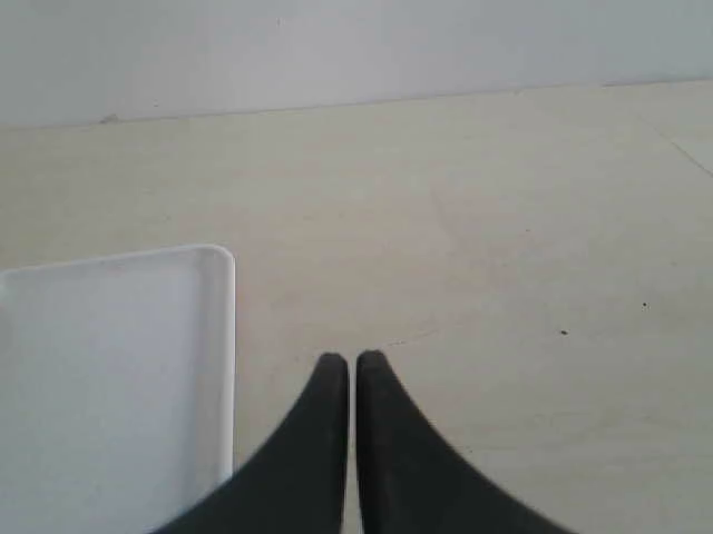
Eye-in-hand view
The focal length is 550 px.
1. Taking 640 mm as the threshold, is point (x=507, y=460) beyond it from the camera? (Y/N)
N
2. Which lies at the greater depth: point (x=563, y=434) or point (x=256, y=129)?
point (x=256, y=129)
3. State how much farther from the camera point (x=499, y=374) is than point (x=403, y=491). Roughly is fine.
around 262 mm
4. From the camera's point of view, which is nearer: point (x=30, y=112) or point (x=635, y=348)?
point (x=635, y=348)
5. So how far is point (x=507, y=460) from point (x=256, y=129)? Roughly is fine.
around 481 mm
6. What is the distance between point (x=403, y=491) and point (x=30, y=112), measured point to point? Roughly is fine.
around 739 mm
